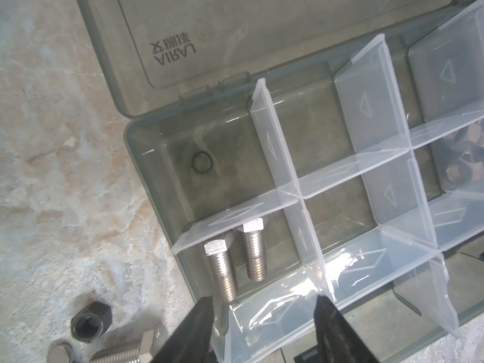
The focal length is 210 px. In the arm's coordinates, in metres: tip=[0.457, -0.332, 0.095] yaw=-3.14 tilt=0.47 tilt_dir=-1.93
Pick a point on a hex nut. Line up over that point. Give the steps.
Hex nut: at (91, 321)
Going straight down, the gripper lands at: (247, 255)
Gap right in the image ≈ -0.111 m
Gap up in the image ≈ -0.042 m
Image right, in the arm's axes = (cos(yaw), sin(yaw)) = (cos(-3.14), sin(-3.14)) = (-1.000, -0.002)
Image up, in the arm's axes = (-sin(yaw), cos(yaw)) = (0.002, -1.000)
Move = gap right * image right + gap up * image up = -0.111 * (-1.000, -0.002) + (-0.042) * (0.002, -1.000) = (0.111, 0.042) m
Goal = tip + move = (0.457, -0.332) + (0.111, 0.042) = (0.568, -0.290) m
Length of the move = sqrt(0.111^2 + 0.042^2) = 0.119 m
Lined up before the move (within 0.02 m)? 0.119 >= 0.02, so no
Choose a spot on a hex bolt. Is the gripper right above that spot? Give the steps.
Hex bolt: at (218, 246)
Going straight down, the gripper lands at: (247, 255)
Gap right in the image ≈ -0.020 m
Gap up in the image ≈ 0.011 m
Image right, in the arm's axes = (cos(yaw), sin(yaw)) = (cos(-3.14), sin(-3.14)) = (-1.000, -0.002)
Image up, in the arm's axes = (-sin(yaw), cos(yaw)) = (0.002, -1.000)
Move = gap right * image right + gap up * image up = -0.020 * (-1.000, -0.002) + 0.011 * (0.002, -1.000) = (0.020, -0.011) m
Goal = tip + move = (0.457, -0.332) + (0.020, -0.011) = (0.477, -0.343) m
Length of the move = sqrt(0.020^2 + (-0.011)^2) = 0.023 m
Lined up (within 0.02 m)? 0.023 >= 0.02, so no
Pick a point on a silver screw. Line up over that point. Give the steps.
Silver screw: at (252, 238)
Going straight down, the gripper lands at: (247, 255)
Gap right in the image ≈ 0.004 m
Gap up in the image ≈ 0.013 m
Image right, in the arm's axes = (cos(yaw), sin(yaw)) = (cos(-3.14), sin(-3.14)) = (-1.000, -0.002)
Image up, in the arm's axes = (-sin(yaw), cos(yaw)) = (0.002, -1.000)
Move = gap right * image right + gap up * image up = 0.004 * (-1.000, -0.002) + 0.013 * (0.002, -1.000) = (-0.004, -0.013) m
Goal = tip + move = (0.457, -0.332) + (-0.004, -0.013) = (0.453, -0.345) m
Length of the move = sqrt((-0.004)^2 + (-0.013)^2) = 0.014 m
Lined up before the move (within 0.02 m)? 0.014 < 0.02, so yes
